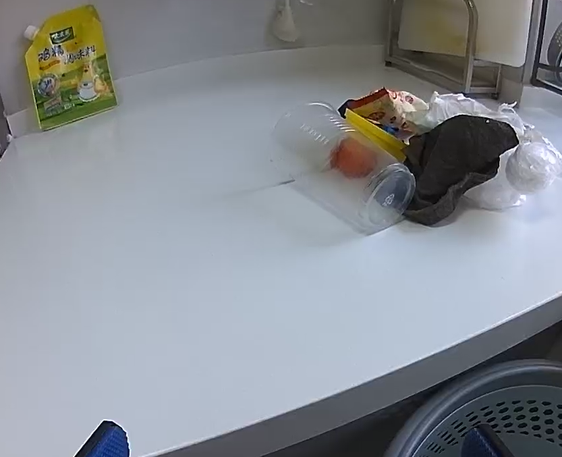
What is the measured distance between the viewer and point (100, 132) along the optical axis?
19.73 inches

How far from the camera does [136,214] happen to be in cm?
31.4

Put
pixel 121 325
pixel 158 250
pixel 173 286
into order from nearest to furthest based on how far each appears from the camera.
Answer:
pixel 121 325, pixel 173 286, pixel 158 250

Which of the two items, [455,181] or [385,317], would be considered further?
[455,181]

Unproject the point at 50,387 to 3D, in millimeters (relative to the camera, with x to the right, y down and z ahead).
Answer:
(-123, 77, 181)

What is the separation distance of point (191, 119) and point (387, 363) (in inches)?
15.80

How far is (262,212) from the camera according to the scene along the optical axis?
1.002 feet

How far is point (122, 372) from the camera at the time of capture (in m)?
0.189

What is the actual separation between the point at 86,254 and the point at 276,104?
0.337 meters

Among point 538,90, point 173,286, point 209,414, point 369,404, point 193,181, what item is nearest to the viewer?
point 209,414

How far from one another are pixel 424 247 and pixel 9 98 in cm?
63.0

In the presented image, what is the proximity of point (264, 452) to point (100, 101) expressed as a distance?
56.4 cm

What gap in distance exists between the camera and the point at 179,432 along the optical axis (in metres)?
0.161

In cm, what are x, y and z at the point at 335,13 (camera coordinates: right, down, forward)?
(9.1, -38.9, 66.4)

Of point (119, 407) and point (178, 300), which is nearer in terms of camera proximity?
point (119, 407)

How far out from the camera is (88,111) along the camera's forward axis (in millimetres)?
566

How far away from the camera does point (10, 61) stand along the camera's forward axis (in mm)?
504

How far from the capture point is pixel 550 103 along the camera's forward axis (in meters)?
0.577

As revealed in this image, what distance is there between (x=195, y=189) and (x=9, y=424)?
9.08 inches

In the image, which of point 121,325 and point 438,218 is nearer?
point 121,325

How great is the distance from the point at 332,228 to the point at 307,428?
0.141 meters

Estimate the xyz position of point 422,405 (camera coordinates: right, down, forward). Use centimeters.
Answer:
(9.2, 11.1, 23.7)

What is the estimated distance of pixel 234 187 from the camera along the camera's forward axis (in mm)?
339
